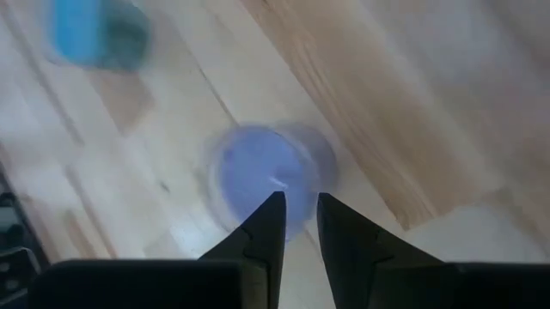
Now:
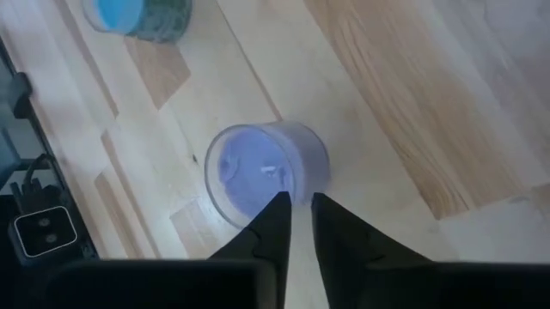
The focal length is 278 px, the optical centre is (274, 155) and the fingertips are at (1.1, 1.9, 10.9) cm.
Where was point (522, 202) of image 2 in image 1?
[479, 207]
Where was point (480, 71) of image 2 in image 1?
[432, 89]
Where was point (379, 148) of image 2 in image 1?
[344, 166]
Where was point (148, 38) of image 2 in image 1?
[107, 69]
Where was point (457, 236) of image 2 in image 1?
[426, 245]
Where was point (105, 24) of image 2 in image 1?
[59, 57]
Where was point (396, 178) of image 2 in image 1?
[364, 193]
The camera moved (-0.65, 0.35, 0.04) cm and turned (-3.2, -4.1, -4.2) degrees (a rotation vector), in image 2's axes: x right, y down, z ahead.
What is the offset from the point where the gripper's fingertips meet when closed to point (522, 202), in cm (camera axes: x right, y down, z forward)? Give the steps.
Same point in image 1: (479, 207)
Lens distortion: small
Without the rotation = (479, 207) rotated by (3.2, 4.1, 4.2) degrees = (505, 210)
Parallax in x = 505 - 522 = -17 px
Pixels from centre = 505 - 274 = 231 px
Depth = (focal length × move right - pixels from centre × move ahead) / parallax = (278 × (-0.65) - 231 × 0.04) / (-17) = (-180.7 - 9.24) / (-17) = -189.94 / (-17) = 11.2 cm
Right of the camera = (x - centre x) × depth / focal length = (522 - 274) × 11.2 / 278 = 10.0 cm
Down from the camera = (y - centre y) × depth / focal length = (202 - 155) × 11.2 / 278 = 1.9 cm
From the fingertips = (right, down, depth) - fingertips = (10.0, 1.9, 11.2) - (1.1, 1.9, 10.9) = (8.9, 0.0, 0.3) cm
Would closing now pinch that exact spot? no
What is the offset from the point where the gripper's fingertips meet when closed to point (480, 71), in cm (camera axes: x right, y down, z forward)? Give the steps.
Same point in image 1: (432, 89)
Lens distortion: small, but the point shifts too little to triangulate reliably
Depth by eye ≈ 10.8 cm
Right of the camera = (x - centre x) × depth / focal length = (480 - 274) × 10.8 / 278 = 8.0 cm
Down from the camera = (y - centre y) × depth / focal length = (71 - 155) × 10.8 / 278 = -3.3 cm
From the fingertips = (right, down, depth) - fingertips = (8.0, -3.3, 10.8) - (1.1, 1.9, 10.9) = (6.9, -5.2, -0.1) cm
Would closing now pinch that exact spot? no
